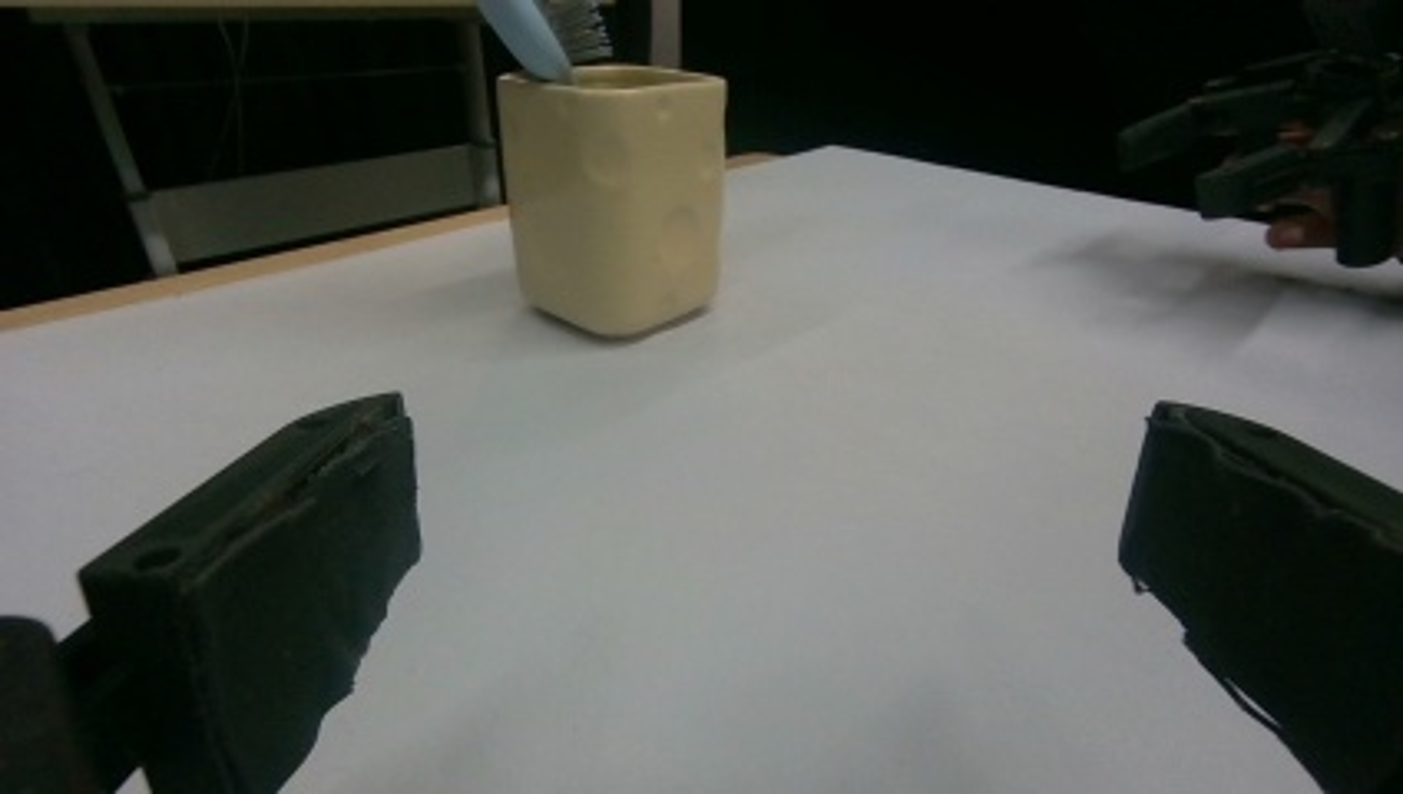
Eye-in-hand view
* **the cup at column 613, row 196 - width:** 4 inches
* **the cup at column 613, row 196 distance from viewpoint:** 12 inches
